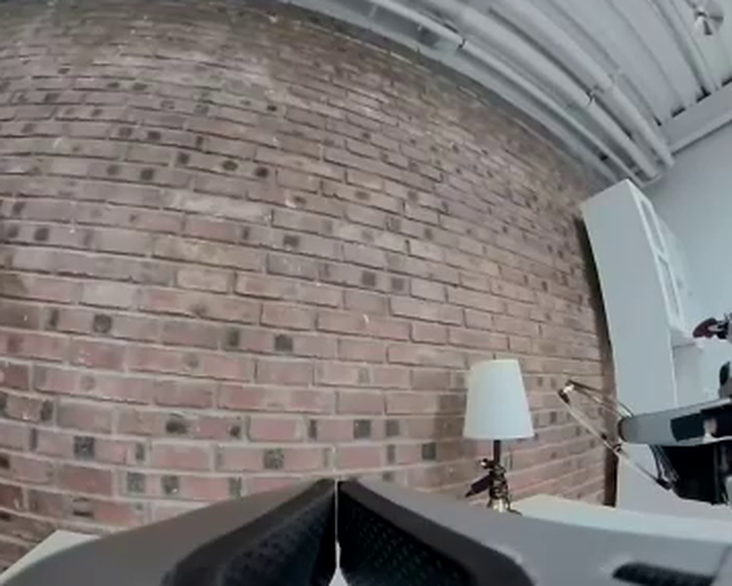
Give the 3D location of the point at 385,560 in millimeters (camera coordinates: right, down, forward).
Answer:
(8, 75, 69)

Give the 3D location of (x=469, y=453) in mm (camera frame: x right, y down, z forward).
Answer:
(279, 409, 728)

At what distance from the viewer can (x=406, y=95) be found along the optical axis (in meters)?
1.085

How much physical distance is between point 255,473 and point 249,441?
6.5 cm

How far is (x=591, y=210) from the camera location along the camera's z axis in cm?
130.8

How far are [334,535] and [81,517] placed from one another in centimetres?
62.0

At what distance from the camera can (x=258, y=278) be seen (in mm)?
624

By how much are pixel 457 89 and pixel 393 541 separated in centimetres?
162.9

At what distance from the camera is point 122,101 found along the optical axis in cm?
60.0

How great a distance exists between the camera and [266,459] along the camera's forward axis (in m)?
0.516

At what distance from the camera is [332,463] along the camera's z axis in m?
0.569

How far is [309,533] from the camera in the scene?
0.249ft

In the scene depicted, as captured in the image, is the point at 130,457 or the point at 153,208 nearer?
the point at 130,457

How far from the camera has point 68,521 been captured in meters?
0.310

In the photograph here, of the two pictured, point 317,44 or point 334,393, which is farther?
point 317,44

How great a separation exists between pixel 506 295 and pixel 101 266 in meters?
1.080

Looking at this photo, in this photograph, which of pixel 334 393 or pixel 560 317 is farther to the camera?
pixel 560 317

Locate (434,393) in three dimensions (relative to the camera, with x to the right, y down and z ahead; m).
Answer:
(0.173, 0.245, 0.733)

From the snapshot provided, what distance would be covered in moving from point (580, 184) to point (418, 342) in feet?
5.319

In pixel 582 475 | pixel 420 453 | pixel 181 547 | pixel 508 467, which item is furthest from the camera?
pixel 582 475

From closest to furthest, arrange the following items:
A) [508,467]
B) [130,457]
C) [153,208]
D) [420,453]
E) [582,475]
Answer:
1. [130,457]
2. [153,208]
3. [420,453]
4. [508,467]
5. [582,475]

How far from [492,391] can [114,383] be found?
75.7 centimetres

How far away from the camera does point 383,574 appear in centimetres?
6.9
